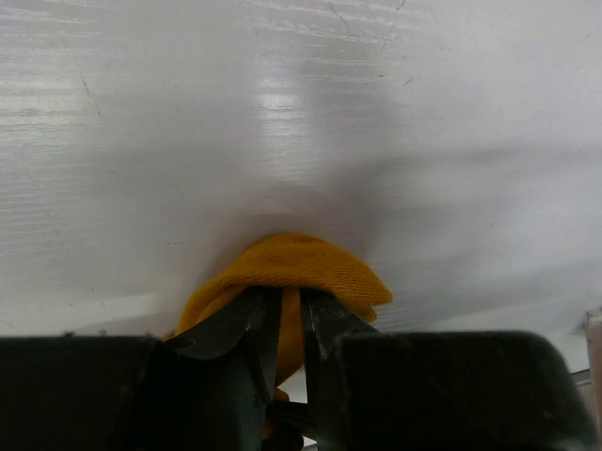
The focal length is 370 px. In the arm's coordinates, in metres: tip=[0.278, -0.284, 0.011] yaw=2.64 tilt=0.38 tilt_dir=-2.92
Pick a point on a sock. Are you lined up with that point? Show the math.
Sock: pixel (292, 263)
Spot straight below the gripper: (289, 270)
Gap right in the picture ≈ -0.003 m
Gap up in the picture ≈ 0.019 m
Picture right, in the arm's axes = (cos(yaw), sin(yaw)) = (cos(2.64), sin(2.64)) = (-0.877, 0.481)
Picture up, in the arm's axes = (-sin(yaw), cos(yaw)) = (-0.481, -0.877)
Move = gap right × picture right + gap up × picture up = -0.003 × (-0.877, 0.481) + 0.019 × (-0.481, -0.877) = (-0.007, -0.018) m
Target = tip + move = (0.278, -0.284) + (-0.007, -0.018) = (0.271, -0.302) m
Distance to move = √((-0.007)² + (-0.018)²) = 0.019 m
Lined up (within 0.02 m)? 0.019 < 0.02, so yes
